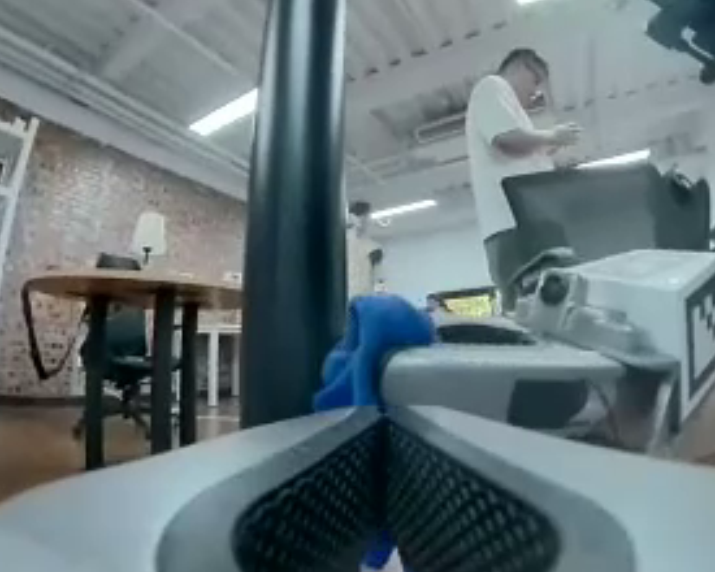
what depth is the spot at pixel (27, 388) at
Answer in a sentence.
Its depth is about 2.49 metres.
Find the distance between the spot at pixel (40, 370) and the camera. Tell me briefly.
Approximately 1.36 metres.
Taking 2 metres as the threshold, is the spot at pixel (401, 162) beyond it from the camera? Yes or no?
yes
